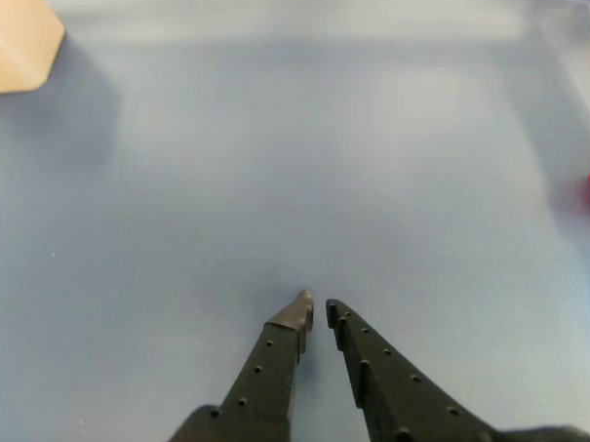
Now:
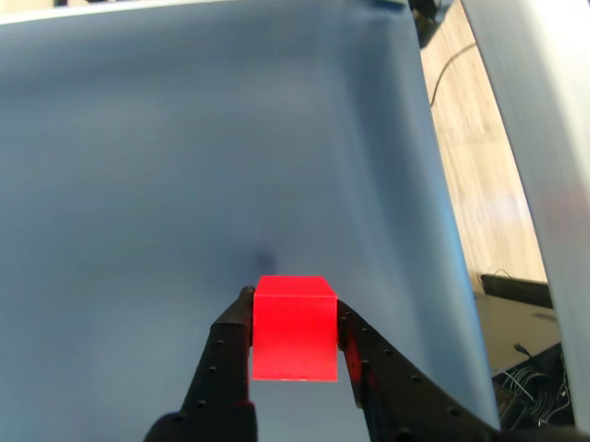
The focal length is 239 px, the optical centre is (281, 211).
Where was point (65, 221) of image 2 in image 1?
[350, 43]
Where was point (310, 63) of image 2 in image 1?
out of view
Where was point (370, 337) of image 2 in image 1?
on the gripper
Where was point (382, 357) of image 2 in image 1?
on the gripper
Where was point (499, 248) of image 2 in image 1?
out of view
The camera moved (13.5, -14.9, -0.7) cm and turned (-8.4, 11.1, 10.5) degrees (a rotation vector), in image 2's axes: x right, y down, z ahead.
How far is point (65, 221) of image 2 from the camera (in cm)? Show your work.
Same point in image 1: (350, 43)
Lens distortion: small
Without the rotation = (350, 43) rotated by (8.4, -11.1, -10.5) degrees = (270, -17)
Parallax in y = -17 - 221 = -238 px
Pixels from centre = -17 - 211 = -228 px
Depth = (focal length · move down - pixels from centre · move ahead) / parallax = (239 · (-14.9) - (-228) · (-0.7)) / (-238) = (-3561.1 - 159.6) / (-238) = -3720.7 / (-238) = 15.6 cm
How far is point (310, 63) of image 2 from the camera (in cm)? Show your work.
Same point in image 1: out of view, so can't triangulate
Depth ≈ 18.8 cm
